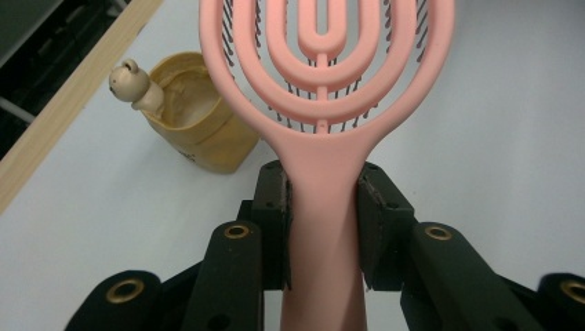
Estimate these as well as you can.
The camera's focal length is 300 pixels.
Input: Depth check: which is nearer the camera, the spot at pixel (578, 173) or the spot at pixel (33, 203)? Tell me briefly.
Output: The spot at pixel (578, 173) is in front.
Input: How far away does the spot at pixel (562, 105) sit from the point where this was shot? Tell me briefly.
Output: Roughly 23.0 centimetres.
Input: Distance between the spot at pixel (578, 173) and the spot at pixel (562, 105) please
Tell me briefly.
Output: Approximately 5.7 centimetres.
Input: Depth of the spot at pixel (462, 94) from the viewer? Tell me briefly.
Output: 25.2 centimetres or so.
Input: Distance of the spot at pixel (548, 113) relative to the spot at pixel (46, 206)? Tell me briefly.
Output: Roughly 45.8 centimetres in a straight line.
